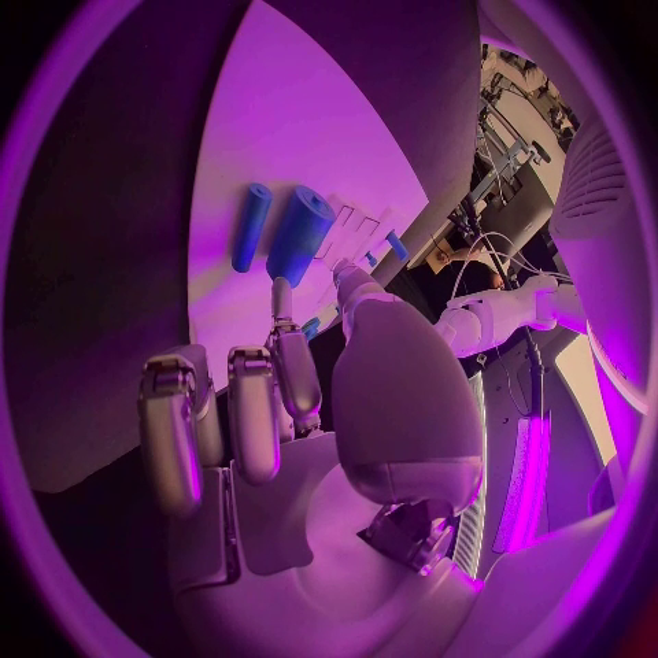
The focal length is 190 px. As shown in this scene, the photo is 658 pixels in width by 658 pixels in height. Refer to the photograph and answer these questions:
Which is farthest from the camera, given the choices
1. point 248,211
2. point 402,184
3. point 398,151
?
point 402,184

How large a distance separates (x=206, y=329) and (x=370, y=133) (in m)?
0.20

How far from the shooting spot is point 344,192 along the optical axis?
0.490 feet

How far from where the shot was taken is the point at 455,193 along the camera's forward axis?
40.0cm

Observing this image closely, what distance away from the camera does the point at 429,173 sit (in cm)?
22.1

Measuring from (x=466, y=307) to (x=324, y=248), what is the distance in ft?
1.19

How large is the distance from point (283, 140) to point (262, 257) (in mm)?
79

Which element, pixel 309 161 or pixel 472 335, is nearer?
pixel 309 161

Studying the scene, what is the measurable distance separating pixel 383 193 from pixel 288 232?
140 mm

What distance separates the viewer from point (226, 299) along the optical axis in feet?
0.50

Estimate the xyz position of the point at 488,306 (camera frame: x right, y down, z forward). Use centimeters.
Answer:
(36.9, -3.9, 31.6)

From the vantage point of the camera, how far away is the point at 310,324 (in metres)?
0.38

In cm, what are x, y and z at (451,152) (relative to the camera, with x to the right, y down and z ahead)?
(20.8, -23.0, 20.6)

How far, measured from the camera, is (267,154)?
8.3 centimetres

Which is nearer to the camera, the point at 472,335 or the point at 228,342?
the point at 228,342

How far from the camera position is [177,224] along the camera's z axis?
7.9cm

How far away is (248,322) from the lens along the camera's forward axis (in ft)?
0.68

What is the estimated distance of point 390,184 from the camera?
0.592 feet

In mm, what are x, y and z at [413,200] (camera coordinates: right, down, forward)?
(146, -168, 256)

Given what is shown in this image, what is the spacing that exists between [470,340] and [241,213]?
41.6 cm

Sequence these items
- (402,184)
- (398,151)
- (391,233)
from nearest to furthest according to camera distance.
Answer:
(398,151) → (402,184) → (391,233)

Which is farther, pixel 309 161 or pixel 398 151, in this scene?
pixel 398 151

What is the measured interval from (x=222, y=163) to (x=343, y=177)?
9.8 cm
